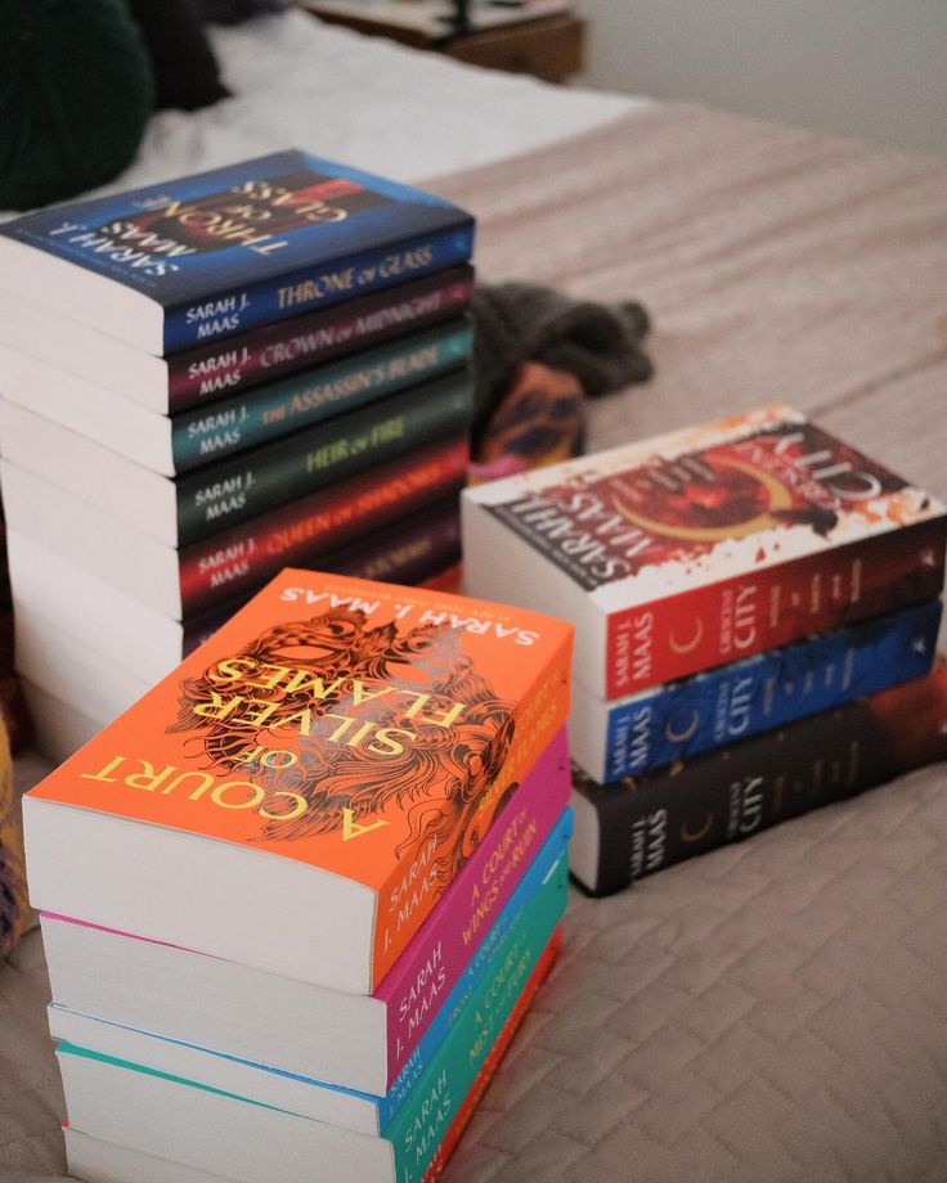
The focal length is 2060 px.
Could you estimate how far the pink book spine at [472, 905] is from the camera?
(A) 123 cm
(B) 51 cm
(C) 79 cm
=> C
